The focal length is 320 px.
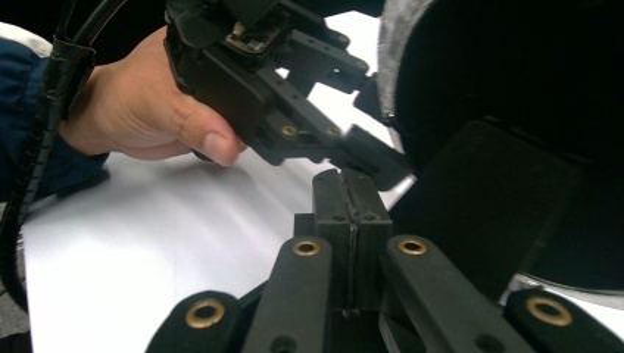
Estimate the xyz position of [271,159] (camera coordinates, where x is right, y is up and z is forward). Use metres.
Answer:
(-0.019, 0.008, 0.152)

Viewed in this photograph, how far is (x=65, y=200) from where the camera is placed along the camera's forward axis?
229 mm

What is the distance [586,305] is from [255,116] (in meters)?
0.200

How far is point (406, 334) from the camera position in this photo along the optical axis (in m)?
0.066

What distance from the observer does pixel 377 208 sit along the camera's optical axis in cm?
8.2

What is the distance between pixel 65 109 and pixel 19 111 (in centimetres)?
3.3

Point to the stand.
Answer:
(507,147)

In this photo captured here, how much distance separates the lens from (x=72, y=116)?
193 mm

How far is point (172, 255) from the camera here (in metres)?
0.196

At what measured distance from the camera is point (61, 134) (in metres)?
0.201

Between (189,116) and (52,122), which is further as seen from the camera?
(52,122)

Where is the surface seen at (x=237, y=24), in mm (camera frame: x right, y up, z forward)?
(-36, 73, 154)

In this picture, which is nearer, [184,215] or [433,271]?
[433,271]

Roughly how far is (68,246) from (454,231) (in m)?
0.225

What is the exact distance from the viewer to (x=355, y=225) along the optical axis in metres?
0.078

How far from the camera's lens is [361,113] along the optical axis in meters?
0.313

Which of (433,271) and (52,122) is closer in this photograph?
(433,271)

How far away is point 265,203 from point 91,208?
0.123 meters
